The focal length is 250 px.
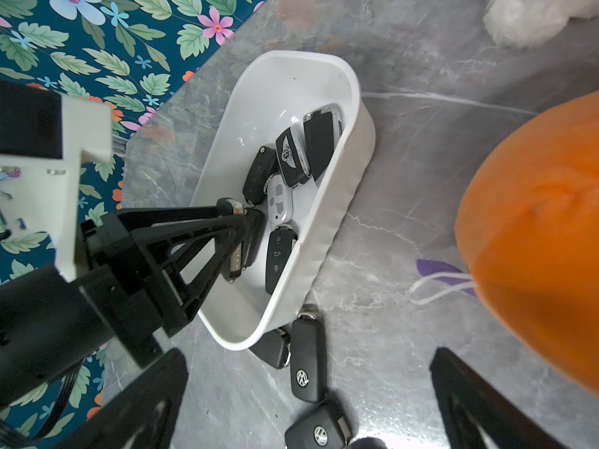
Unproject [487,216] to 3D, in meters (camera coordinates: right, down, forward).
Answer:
(0.079, -0.003, 0.106)

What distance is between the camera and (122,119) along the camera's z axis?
61.1 cm

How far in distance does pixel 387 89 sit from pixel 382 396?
243mm

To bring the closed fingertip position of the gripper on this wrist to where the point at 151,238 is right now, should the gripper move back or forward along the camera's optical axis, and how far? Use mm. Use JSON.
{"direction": "forward", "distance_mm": 35}

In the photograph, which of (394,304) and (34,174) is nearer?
(34,174)

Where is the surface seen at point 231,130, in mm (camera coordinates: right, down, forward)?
(-76, -100, 282)

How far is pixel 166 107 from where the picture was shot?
53.4 centimetres

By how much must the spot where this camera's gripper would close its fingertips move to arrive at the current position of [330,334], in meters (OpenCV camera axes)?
(0.028, 0.045, 0.137)

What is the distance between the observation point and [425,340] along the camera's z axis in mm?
186

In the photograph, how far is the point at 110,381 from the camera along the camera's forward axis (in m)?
0.509

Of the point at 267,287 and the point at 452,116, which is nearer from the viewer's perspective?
the point at 452,116

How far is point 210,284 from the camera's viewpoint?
0.164 m

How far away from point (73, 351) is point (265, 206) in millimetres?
204

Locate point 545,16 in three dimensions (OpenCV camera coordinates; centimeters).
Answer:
(14.4, -11.4, 14.5)

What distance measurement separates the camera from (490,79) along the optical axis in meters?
0.181

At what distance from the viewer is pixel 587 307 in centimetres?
8.0

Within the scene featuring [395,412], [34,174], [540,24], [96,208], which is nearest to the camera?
[34,174]

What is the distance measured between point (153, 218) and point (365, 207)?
169 millimetres

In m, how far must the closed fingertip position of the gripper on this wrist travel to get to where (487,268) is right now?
0.085

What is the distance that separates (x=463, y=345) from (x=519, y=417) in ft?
0.407

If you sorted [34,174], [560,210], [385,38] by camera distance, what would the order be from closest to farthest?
1. [560,210]
2. [34,174]
3. [385,38]

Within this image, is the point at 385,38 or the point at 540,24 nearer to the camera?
the point at 540,24

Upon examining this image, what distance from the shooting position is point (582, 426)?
13.6 cm

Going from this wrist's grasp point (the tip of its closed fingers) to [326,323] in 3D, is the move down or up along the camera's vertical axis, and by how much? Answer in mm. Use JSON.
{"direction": "down", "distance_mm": 38}

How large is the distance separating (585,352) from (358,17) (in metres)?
0.301

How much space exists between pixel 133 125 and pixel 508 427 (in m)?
0.791

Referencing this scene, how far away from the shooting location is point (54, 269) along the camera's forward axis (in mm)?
129
